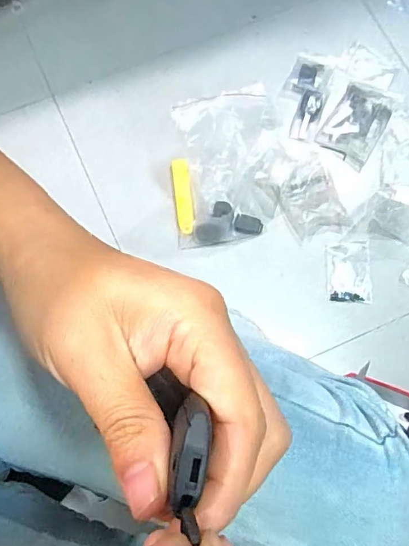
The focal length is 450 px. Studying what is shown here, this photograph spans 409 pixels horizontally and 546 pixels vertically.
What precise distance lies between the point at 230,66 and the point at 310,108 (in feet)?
0.517

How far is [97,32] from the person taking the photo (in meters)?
0.874

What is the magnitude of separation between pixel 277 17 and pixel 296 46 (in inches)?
2.87

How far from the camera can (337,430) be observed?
9.47 inches

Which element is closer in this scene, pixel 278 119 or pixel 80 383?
pixel 80 383

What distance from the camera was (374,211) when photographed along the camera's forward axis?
2.280 feet

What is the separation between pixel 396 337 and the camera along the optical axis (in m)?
0.677

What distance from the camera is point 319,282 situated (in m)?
0.699

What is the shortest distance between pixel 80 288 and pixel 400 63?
0.875 metres

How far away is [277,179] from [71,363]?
66.3cm

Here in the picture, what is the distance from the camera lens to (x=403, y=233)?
2.372 ft

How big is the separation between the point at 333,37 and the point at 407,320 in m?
0.522

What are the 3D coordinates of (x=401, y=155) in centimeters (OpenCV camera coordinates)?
(32.3, -18.9, 77.1)

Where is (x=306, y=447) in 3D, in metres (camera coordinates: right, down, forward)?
(0.054, 0.094, 0.231)

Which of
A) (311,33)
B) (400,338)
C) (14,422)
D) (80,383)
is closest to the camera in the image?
(80,383)

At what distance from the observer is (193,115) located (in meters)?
0.617

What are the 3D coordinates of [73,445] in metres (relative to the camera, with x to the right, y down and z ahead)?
(-0.079, 0.103, 0.256)

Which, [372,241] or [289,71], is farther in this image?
[289,71]

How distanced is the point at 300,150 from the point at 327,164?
0.051m

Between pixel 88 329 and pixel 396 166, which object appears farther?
pixel 396 166

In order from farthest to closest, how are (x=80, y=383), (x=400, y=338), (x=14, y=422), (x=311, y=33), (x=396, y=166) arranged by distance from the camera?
(x=311, y=33) > (x=396, y=166) > (x=400, y=338) > (x=14, y=422) > (x=80, y=383)

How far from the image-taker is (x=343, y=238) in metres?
0.722

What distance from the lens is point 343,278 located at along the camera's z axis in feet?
2.292
